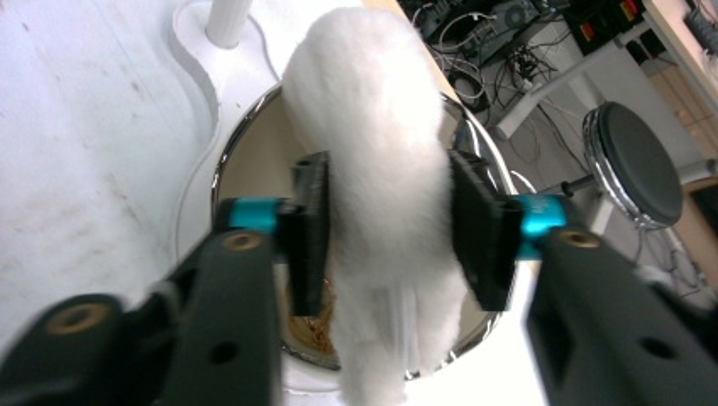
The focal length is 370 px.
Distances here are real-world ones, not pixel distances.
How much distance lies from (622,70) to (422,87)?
67.85 inches

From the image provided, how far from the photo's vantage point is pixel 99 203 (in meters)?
0.178

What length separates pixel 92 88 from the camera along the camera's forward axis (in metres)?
0.195

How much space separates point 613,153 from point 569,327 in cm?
90.9

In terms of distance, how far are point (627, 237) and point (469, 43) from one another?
1.226 metres

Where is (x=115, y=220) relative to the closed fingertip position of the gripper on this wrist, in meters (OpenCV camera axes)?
(-0.128, 0.002, 0.067)

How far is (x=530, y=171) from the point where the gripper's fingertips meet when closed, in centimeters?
162.0

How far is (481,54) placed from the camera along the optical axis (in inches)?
61.53

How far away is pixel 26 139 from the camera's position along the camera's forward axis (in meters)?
0.173

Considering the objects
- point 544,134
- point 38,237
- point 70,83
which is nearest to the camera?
point 38,237

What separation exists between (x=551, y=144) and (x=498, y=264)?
6.152 feet

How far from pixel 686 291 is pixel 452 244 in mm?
2513

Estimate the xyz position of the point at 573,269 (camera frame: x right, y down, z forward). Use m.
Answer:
(0.038, 0.012, 0.065)

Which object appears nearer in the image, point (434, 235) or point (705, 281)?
point (434, 235)

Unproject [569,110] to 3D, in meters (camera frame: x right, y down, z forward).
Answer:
(1.113, -0.484, 1.928)

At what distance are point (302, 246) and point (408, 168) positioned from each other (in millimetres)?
36

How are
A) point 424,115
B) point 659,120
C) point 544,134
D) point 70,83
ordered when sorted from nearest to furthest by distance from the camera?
point 424,115 < point 70,83 < point 659,120 < point 544,134

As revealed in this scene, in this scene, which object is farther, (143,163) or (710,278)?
(710,278)

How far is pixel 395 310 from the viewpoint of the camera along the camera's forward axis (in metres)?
0.106

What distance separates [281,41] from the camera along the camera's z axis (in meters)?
0.267

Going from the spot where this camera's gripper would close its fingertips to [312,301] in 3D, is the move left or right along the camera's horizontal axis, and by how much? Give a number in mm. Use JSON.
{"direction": "left", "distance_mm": 19}

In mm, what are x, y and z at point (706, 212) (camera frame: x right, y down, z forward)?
(1883, 53, 1977)

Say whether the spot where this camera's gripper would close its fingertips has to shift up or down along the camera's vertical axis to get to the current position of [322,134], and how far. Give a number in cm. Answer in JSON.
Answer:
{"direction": "up", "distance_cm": 2.6}

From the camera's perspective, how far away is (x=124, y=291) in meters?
0.172

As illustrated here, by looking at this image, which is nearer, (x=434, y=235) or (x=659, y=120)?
(x=434, y=235)

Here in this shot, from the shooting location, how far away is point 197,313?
56 millimetres

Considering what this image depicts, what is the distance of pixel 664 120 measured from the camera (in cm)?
142.2
